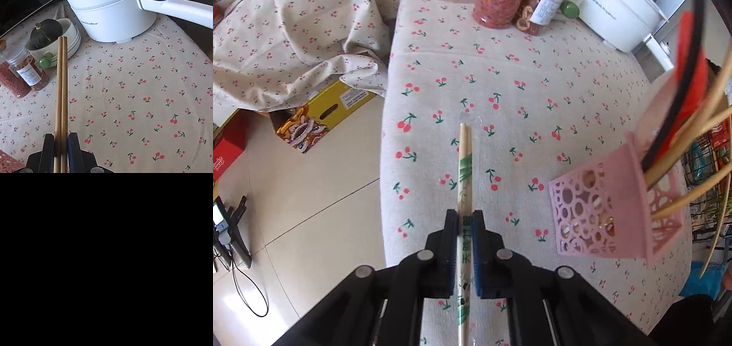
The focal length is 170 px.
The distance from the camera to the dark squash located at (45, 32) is 16.9 in.
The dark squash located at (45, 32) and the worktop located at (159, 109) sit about 13.4 in from each other.
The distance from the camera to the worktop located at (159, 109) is 11.3 in.
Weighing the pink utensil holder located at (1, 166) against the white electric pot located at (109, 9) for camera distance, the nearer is the pink utensil holder.
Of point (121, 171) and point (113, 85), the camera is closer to point (121, 171).
